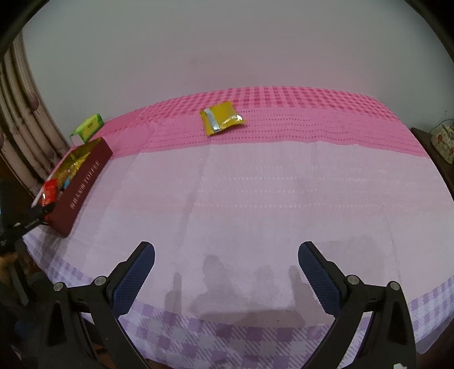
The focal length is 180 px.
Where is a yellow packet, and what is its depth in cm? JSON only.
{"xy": [223, 118], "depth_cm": 30.0}
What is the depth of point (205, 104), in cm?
40.6
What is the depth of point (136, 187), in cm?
24.9
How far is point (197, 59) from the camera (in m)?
0.393
